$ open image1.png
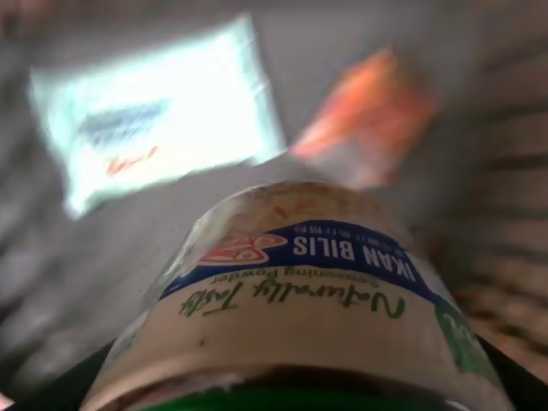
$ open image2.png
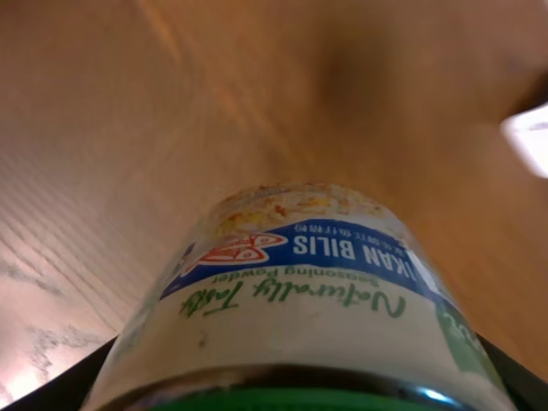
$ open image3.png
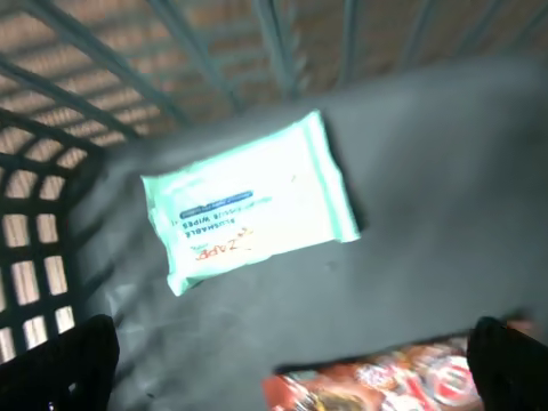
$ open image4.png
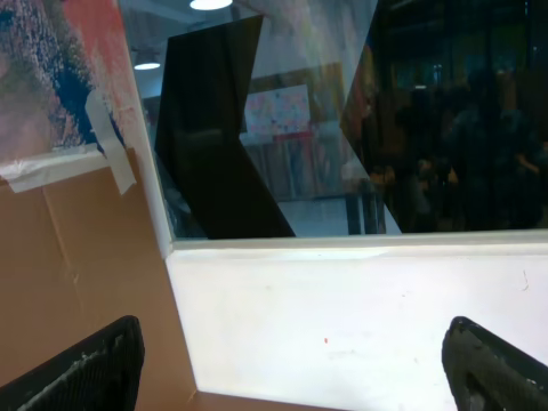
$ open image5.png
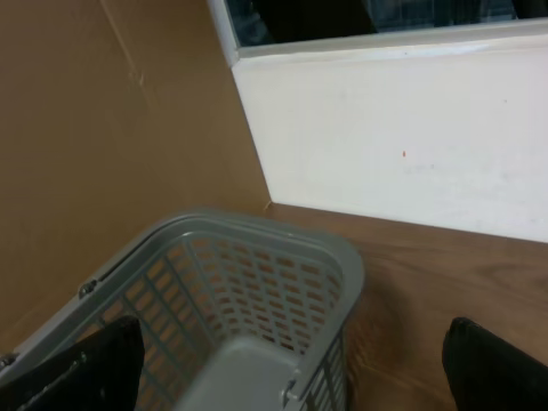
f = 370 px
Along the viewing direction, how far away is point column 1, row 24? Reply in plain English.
Relative to the camera, point column 1, row 24 sits at a depth of 441 millimeters.
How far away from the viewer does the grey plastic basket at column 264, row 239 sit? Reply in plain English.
The estimated depth of the grey plastic basket at column 264, row 239 from the camera is 442 millimeters.
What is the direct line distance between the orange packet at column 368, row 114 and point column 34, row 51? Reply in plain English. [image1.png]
The 3D distance between the orange packet at column 368, row 114 and point column 34, row 51 comes to 210 millimeters.
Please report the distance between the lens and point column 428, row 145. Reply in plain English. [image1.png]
The range from the camera to point column 428, row 145 is 267 millimeters.
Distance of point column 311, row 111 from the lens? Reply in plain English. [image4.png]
Relative to the camera, point column 311, row 111 sits at a depth of 690 millimeters.
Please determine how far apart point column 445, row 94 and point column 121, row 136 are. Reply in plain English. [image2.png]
In the real scene, point column 445, row 94 and point column 121, row 136 are separated by 286 millimeters, point to point.
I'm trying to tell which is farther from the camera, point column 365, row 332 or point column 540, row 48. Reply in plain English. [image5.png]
Between point column 365, row 332 and point column 540, row 48, the object deeper in the scene is point column 365, row 332.
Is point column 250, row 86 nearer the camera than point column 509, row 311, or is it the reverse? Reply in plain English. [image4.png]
In the depth comparison of point column 250, row 86 and point column 509, row 311, the closer one is point column 509, row 311.
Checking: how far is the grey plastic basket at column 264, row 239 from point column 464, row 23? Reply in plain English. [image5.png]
The straight-line distance between the grey plastic basket at column 264, row 239 and point column 464, row 23 is 460 millimeters.
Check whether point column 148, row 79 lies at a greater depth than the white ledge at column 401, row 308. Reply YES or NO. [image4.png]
YES
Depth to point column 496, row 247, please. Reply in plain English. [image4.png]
From the lens, point column 496, row 247 is about 594 millimeters away.
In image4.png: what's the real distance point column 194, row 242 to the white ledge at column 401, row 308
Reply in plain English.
The Euclidean distance from point column 194, row 242 to the white ledge at column 401, row 308 measures 461 millimeters.
